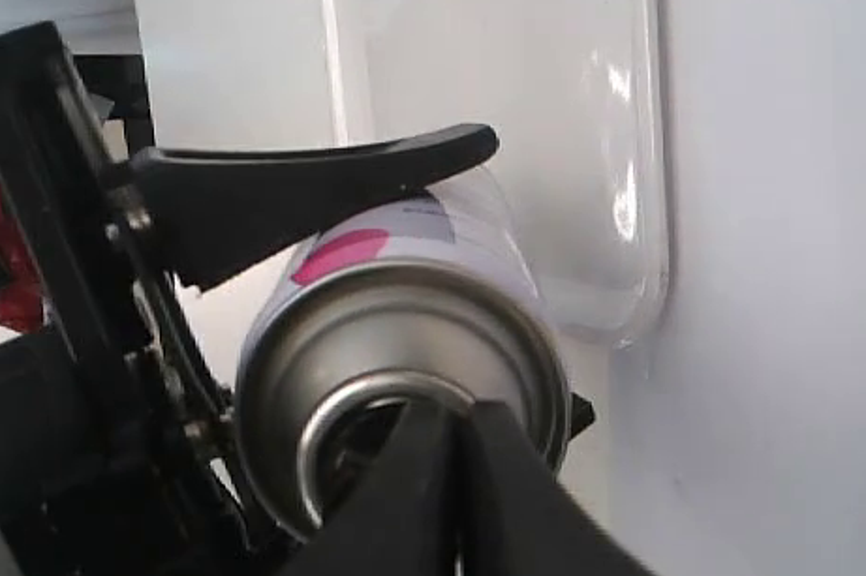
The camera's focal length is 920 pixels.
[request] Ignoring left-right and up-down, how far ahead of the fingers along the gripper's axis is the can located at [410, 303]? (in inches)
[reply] 1.0 inches
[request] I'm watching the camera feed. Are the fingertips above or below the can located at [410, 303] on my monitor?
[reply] Below
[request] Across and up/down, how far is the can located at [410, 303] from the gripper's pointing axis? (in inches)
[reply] 0.2 inches to the left, 0.8 inches up
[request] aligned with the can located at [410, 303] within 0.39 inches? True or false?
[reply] False
